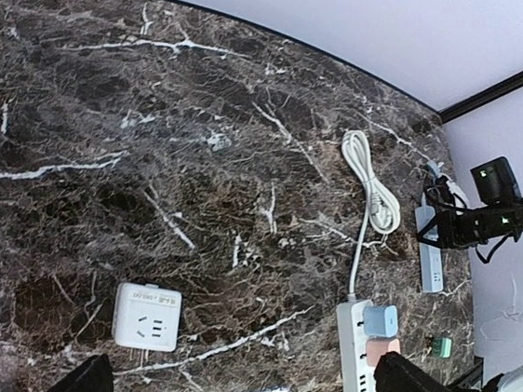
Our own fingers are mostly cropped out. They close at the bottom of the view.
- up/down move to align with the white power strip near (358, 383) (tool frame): down: 29.6 centimetres
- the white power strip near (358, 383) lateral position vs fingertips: right: 16.3 centimetres
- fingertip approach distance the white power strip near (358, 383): 19.0 centimetres
